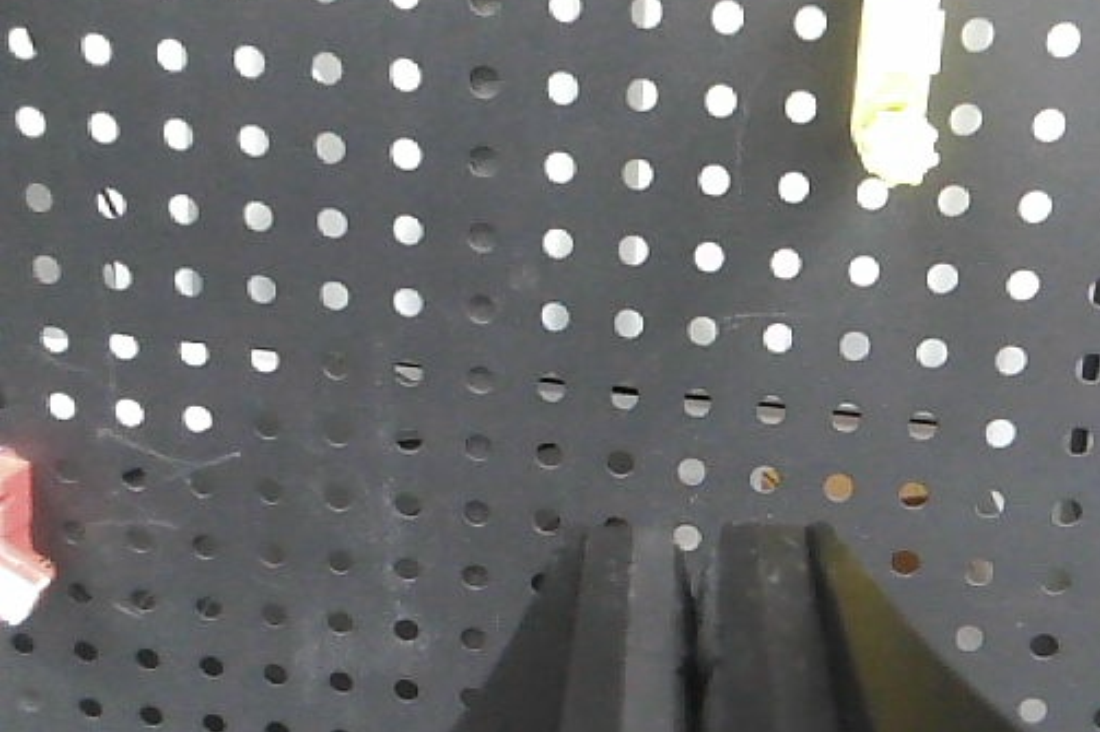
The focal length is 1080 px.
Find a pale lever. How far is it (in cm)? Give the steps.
Location: (902, 33)
Endpoints: (859, 28), (944, 39)
Span in pixels = √((944 - 859)² + (39 - 28)²) = 86 px
Real span ≈ 1.6 cm
Distance from the camera = focal length · real span / span in pixels = 1080 · 1.6 / 86 = 20.1 cm
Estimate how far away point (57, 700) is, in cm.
27.1
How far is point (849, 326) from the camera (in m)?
0.23
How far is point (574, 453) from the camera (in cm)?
24.0
